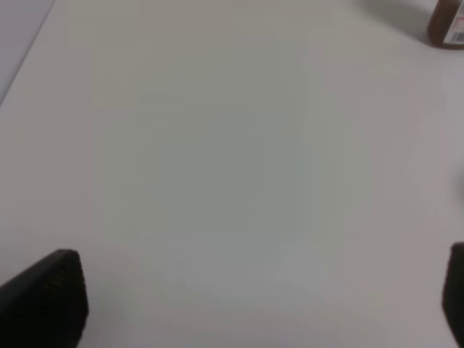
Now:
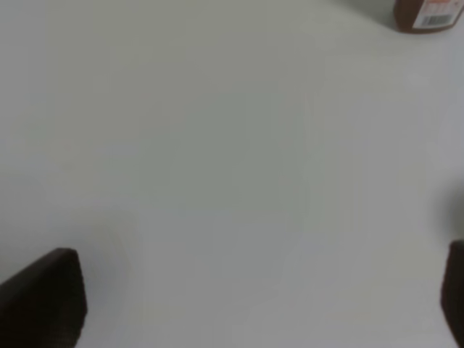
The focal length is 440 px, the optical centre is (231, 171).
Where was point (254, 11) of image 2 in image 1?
[309, 24]
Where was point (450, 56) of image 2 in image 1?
out of view
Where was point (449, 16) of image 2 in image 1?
out of view
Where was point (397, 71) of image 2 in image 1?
[429, 73]
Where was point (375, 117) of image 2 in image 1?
[408, 104]
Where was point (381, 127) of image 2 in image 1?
[413, 111]
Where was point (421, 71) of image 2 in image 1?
[450, 75]
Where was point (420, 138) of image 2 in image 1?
[447, 121]
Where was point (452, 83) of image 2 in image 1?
out of view
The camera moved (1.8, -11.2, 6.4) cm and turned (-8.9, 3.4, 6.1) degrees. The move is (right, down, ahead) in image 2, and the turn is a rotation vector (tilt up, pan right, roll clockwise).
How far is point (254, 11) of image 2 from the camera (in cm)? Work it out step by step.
Match in image 1: (309, 24)
Lens distortion: small
With the camera's turn undone = (309, 24) rotated by (8.9, -3.4, -6.1) degrees = (266, -62)
Disparity in y = -62 − 11 = -73 px
Pixels from centre = -62 − 171 = -233 px
Depth = (focal length × move down − pixels from centre × move ahead) ÷ disparity = (440 × (-11.2) − (-233) × 6.4) ÷ (-73) = (-4928 − (-1491.2)) ÷ (-73) = -3436.8 ÷ (-73) = 47.1 cm
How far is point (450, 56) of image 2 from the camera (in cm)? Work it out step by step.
Match in image 1: out of view, so can't triangulate
Depth ≈ 42.7 cm
